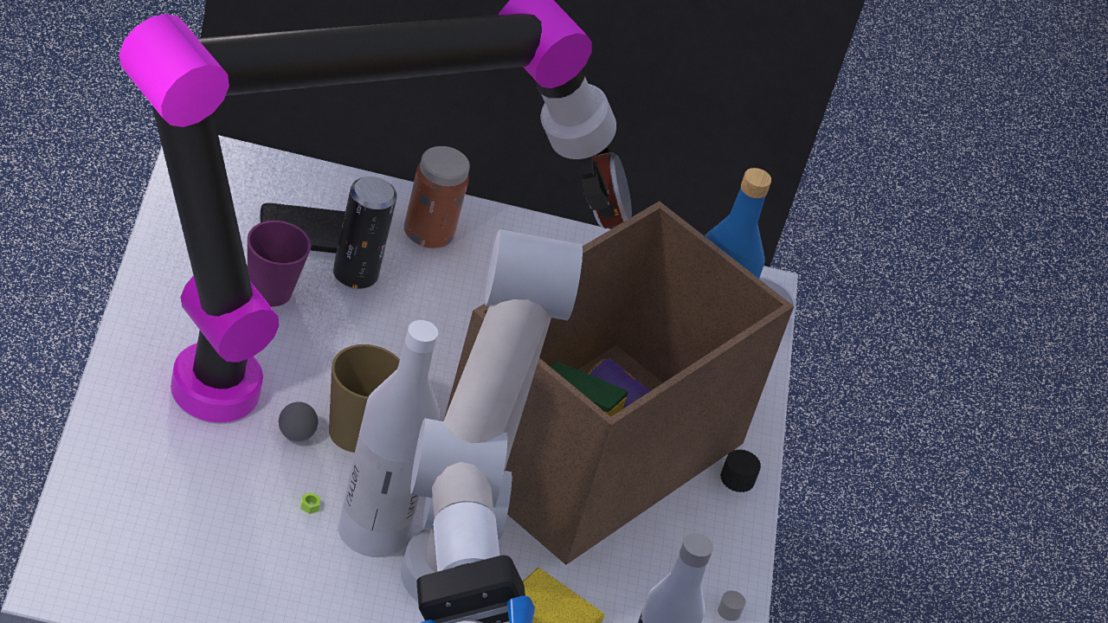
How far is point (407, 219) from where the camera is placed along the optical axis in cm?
339.1

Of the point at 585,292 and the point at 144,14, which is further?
the point at 144,14

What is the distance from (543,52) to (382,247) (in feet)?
1.131

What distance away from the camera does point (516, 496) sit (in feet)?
10.170

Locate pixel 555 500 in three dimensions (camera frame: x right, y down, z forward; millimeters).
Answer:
(1, 199, 3056)

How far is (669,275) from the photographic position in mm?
3233

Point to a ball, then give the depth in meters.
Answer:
[298,421], 3.107 meters

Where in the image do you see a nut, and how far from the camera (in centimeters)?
(312, 499), 307.5 centimeters

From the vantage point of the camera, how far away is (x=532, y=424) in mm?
3029

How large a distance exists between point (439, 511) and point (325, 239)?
0.778 metres

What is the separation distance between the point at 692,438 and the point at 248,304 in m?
0.503

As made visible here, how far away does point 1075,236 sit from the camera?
4.812 meters

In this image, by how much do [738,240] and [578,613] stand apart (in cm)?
46.3

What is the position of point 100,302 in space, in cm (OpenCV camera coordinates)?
(-66.2, -1.3, 423.2)

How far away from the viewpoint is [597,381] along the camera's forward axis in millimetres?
3169

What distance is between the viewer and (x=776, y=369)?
11.075ft

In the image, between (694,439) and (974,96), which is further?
(974,96)

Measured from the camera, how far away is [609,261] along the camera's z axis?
318.5 cm

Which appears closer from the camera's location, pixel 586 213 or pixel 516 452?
pixel 516 452
